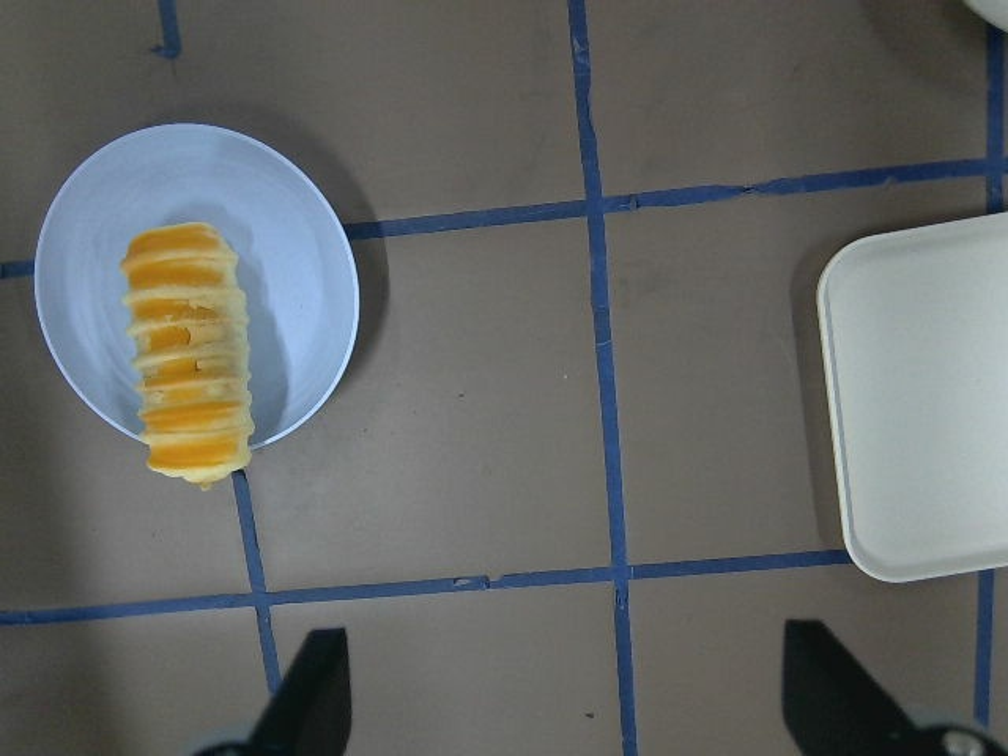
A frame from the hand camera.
<question>For this image, determine the depth of the bread. Answer in a sentence.</question>
<answer>The camera sees the bread at a depth of 42.1 centimeters.</answer>
<question>Give an estimate of the overall length of the bread. Answer in a sentence.</question>
<answer>The span of the bread along its longest direction is 15.3 centimeters.</answer>
<question>how far away is the plate seen at (911, 300) from the camera in this shot
Answer in a sentence.</question>
<answer>The estimated depth of the plate seen at (911, 300) from the camera is 44.5 centimeters.</answer>
